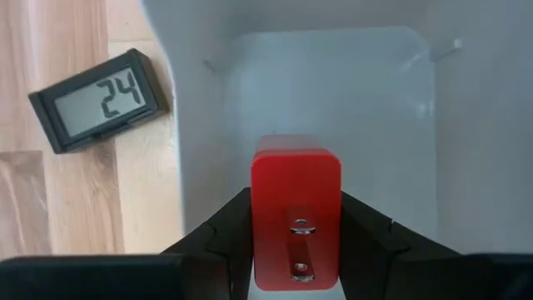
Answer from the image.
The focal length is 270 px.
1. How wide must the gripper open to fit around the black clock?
37 millimetres.
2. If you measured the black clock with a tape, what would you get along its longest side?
65 millimetres.
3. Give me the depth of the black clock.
146 millimetres.
